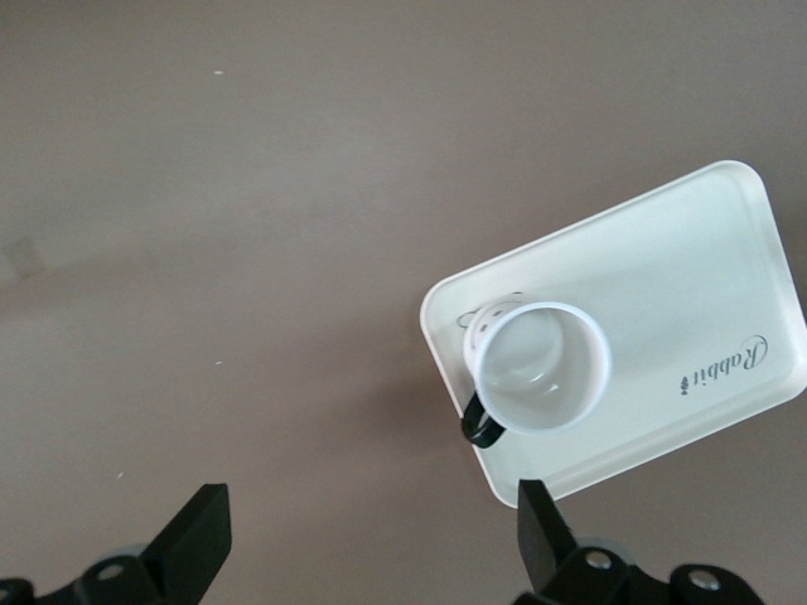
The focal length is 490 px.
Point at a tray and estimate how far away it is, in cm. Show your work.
Pixel: (679, 270)
Edge pixels: (578, 223), (674, 448)
Apparent size = sqrt((674 - 578)^2 + (448 - 223)^2) = 245 px
Real size ≈ 22.3 cm
Distance from the camera = focal length * real size / apparent size = 490 * 22.3 / 245 = 44.6 cm
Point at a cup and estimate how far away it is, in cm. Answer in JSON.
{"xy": [536, 353], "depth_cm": 41.6}
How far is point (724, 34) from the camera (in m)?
0.393
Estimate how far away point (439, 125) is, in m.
0.392
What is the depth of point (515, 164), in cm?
39.9
